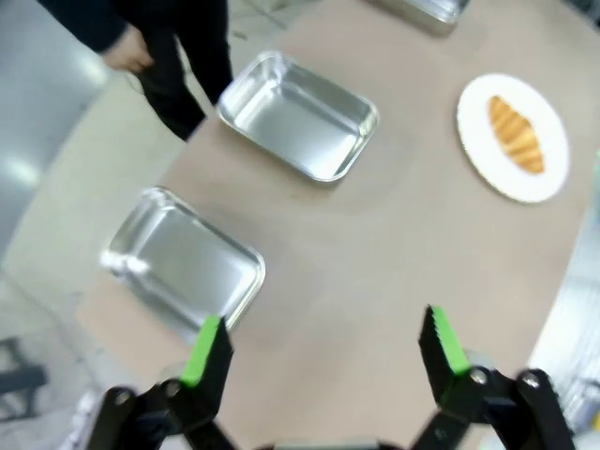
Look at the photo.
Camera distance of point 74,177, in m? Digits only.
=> 1.354
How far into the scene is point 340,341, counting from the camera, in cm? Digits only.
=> 40.7
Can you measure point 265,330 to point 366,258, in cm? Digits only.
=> 15.6
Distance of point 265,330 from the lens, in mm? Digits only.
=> 408
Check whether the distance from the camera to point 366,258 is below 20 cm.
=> no
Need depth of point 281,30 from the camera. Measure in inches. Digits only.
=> 59.1
